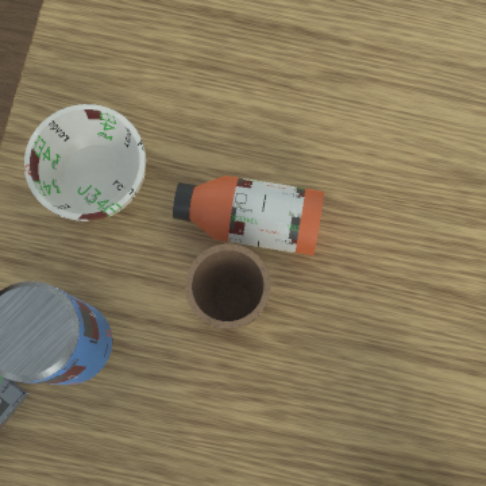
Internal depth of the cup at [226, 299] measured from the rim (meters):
0.09
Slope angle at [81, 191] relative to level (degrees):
1
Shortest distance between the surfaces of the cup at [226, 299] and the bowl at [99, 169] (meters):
0.08
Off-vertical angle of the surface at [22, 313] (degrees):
90
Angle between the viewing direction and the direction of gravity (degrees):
11
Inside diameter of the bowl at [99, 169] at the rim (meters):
0.09
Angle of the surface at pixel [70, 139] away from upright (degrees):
36
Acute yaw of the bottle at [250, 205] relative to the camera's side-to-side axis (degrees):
10
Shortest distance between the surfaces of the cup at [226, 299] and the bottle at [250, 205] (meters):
0.02
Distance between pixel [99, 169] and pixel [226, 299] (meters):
0.15
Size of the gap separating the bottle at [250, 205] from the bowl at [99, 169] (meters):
0.03
